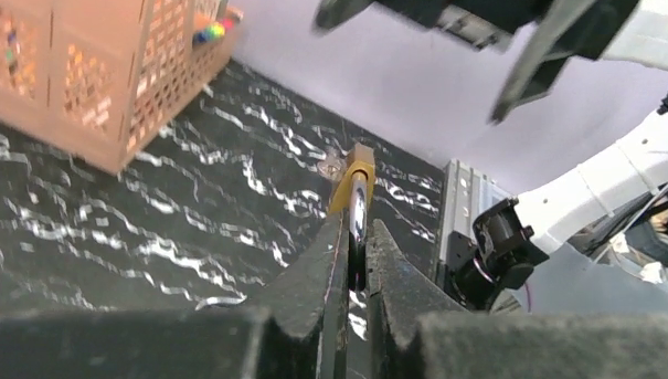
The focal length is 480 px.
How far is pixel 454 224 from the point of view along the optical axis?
744 millimetres

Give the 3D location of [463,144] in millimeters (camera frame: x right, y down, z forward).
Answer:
(233, -82, 844)

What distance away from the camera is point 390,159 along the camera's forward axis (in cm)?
79.6

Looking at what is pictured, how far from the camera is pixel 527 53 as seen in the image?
0.627ft

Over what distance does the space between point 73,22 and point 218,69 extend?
0.319 m

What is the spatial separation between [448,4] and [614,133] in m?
0.656

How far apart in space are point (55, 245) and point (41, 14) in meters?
0.215

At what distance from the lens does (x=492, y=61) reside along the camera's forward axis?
29.07 inches

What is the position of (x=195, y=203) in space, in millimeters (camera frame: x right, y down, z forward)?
(-161, 16, 574)

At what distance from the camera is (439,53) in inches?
29.53

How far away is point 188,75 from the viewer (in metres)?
0.637

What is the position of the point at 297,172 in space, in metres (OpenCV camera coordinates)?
(-0.050, -0.024, 0.683)

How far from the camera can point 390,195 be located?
0.734 m

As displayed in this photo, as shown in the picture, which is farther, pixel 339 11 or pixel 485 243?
pixel 485 243

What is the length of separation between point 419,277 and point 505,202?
0.514m

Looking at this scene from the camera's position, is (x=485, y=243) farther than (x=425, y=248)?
No

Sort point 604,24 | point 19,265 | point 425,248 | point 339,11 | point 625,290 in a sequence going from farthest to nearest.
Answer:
1. point 625,290
2. point 425,248
3. point 19,265
4. point 604,24
5. point 339,11

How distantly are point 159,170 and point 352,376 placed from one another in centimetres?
32.5

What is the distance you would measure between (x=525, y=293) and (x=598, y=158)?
27.7cm

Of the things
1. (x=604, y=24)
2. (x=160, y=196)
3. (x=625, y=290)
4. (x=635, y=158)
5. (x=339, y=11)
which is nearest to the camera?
(x=339, y=11)

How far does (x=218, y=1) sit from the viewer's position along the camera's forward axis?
670 mm

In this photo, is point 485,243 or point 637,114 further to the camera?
point 637,114

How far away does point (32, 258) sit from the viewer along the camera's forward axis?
0.456 m
